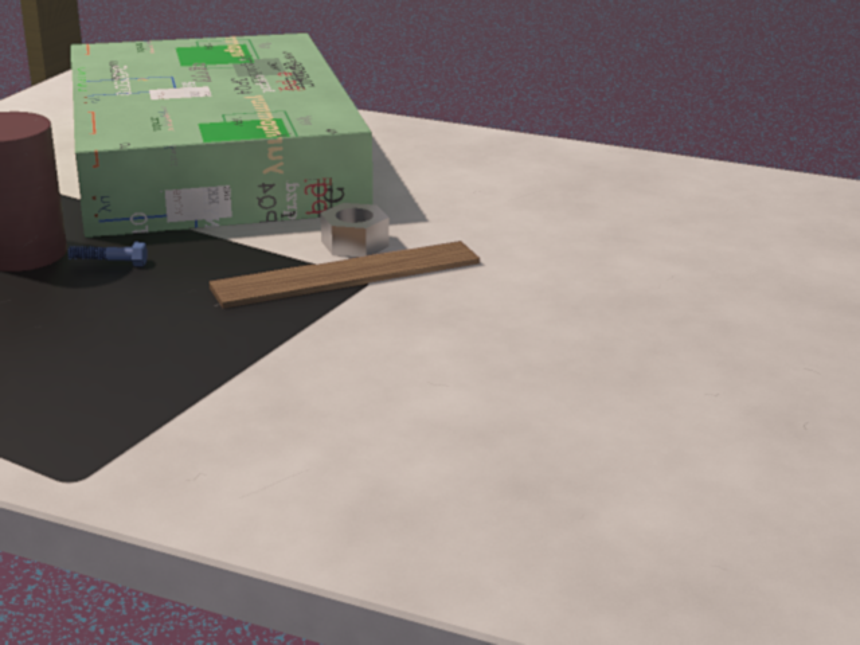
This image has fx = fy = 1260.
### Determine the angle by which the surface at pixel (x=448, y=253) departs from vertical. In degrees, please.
90°

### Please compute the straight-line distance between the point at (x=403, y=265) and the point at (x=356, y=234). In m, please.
0.04 metres

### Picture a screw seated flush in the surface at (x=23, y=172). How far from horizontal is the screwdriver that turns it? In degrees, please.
0°

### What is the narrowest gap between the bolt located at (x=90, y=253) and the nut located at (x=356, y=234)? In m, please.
0.11 metres

